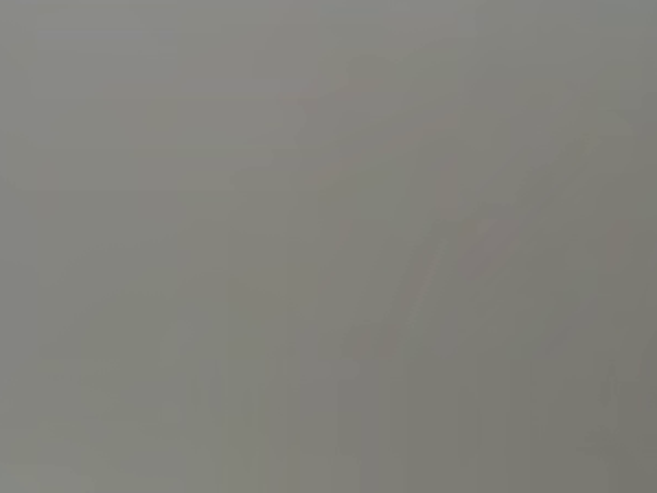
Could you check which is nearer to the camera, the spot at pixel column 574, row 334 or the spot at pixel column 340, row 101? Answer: The spot at pixel column 574, row 334
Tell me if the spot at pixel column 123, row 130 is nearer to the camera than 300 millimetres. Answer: Nope
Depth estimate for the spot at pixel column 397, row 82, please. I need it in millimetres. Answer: 351 millimetres
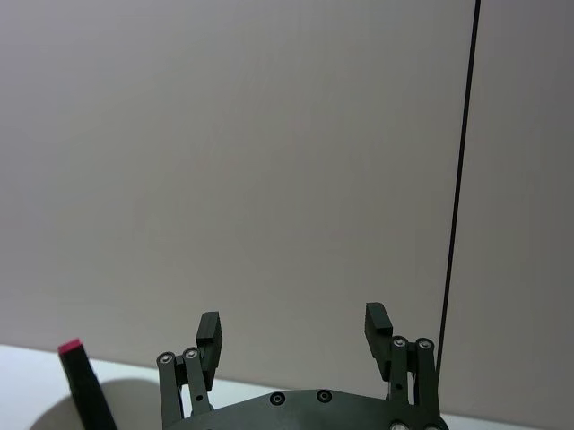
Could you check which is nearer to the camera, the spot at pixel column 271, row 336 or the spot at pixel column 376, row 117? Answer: The spot at pixel column 376, row 117
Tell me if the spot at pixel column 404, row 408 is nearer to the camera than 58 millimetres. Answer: Nope
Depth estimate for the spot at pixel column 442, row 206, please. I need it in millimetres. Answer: 334 millimetres
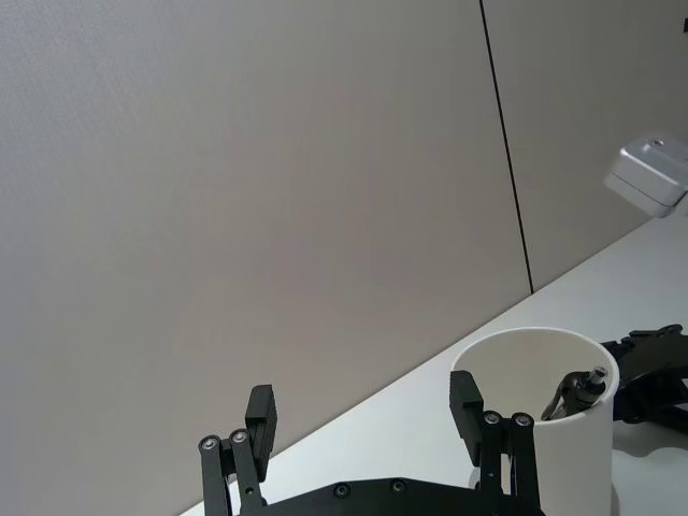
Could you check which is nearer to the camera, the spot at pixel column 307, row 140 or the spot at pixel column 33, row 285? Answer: The spot at pixel column 33, row 285
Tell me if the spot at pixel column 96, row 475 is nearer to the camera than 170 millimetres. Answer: Nope
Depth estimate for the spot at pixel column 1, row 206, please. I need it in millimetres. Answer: 280 millimetres
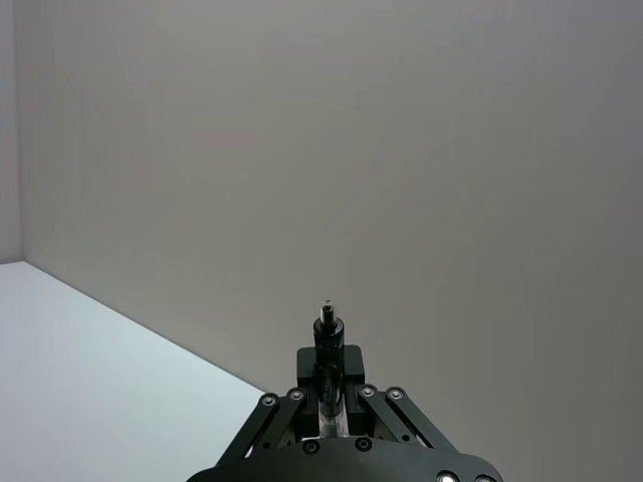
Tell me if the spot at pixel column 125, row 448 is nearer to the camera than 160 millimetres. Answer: Nope
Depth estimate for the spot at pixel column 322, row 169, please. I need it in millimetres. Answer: 398 millimetres
